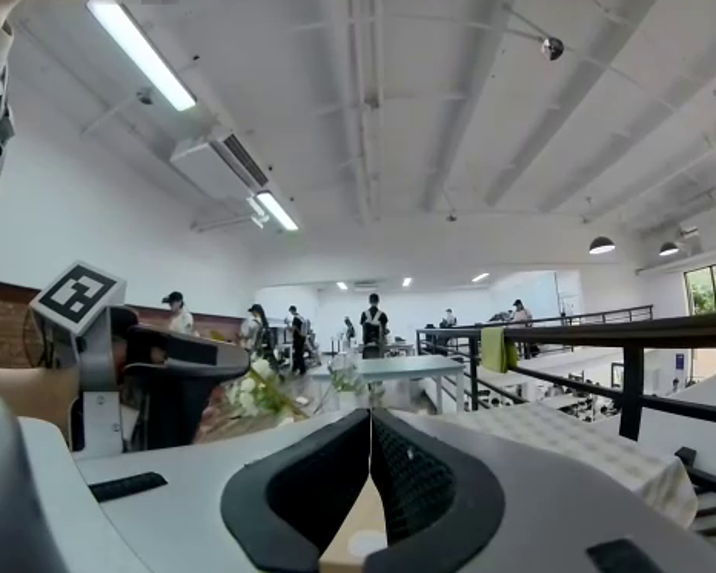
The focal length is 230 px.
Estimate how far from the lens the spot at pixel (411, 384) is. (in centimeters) Estimated at 332.5 centimeters.
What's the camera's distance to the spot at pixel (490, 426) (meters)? 0.569 meters from the camera.
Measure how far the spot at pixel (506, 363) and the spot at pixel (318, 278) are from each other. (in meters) Somewhere around 3.502 meters.
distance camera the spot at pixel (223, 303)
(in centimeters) Its depth is about 351.8 centimeters.
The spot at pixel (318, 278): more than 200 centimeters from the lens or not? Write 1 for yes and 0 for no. 1
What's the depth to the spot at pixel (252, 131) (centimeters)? Approximately 210.2 centimeters.
